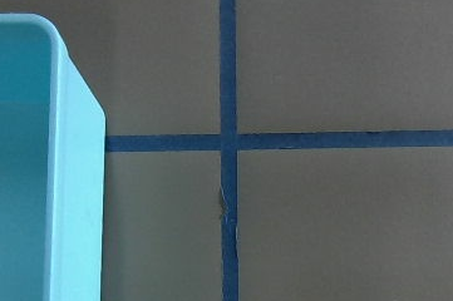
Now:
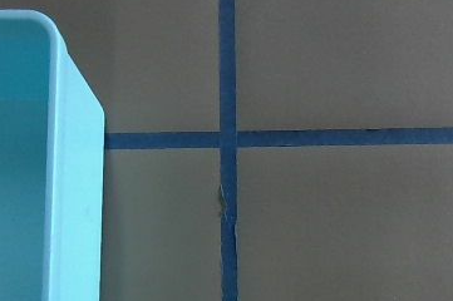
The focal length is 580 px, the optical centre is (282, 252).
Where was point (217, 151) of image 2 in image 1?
[218, 153]
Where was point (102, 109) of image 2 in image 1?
[103, 112]
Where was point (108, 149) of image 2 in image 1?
[109, 152]
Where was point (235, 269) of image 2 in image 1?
[236, 271]
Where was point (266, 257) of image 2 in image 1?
[267, 260]
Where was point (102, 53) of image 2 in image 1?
[102, 56]
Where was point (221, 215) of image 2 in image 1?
[222, 217]
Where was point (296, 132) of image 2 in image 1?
[297, 134]
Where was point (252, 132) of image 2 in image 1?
[253, 135]
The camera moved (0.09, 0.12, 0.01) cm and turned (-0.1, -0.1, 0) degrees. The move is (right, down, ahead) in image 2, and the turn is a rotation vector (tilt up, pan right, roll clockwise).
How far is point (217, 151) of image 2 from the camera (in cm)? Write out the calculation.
Same point in image 1: (218, 153)
Lens distortion: small
Corrected for the turn = (218, 153) rotated by (0.1, 0.1, 0) degrees = (219, 152)
Disparity in x = 219 - 217 = 2 px, too small to triangulate
Depth by eye ≈ 36.4 cm
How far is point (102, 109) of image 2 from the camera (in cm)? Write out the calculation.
Same point in image 1: (103, 112)
Lens distortion: small
Corrected for the turn = (103, 112) rotated by (0.1, 0.1, 0) degrees = (104, 111)
Disparity in x = 104 - 102 = 2 px, too small to triangulate
Depth by eye ≈ 34.9 cm
